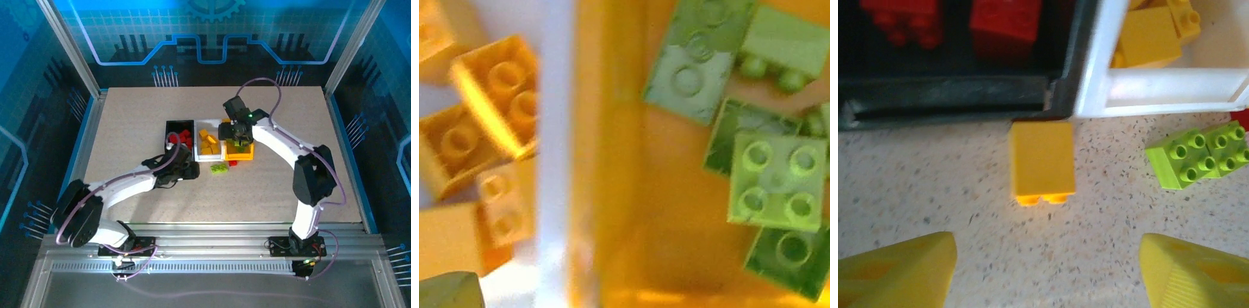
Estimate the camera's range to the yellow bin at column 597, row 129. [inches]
5.4 in
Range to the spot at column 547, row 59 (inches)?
5.5 in
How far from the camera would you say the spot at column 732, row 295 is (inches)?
8.0 in
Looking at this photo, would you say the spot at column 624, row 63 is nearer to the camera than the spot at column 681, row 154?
yes
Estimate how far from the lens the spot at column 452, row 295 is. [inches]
3.3 in
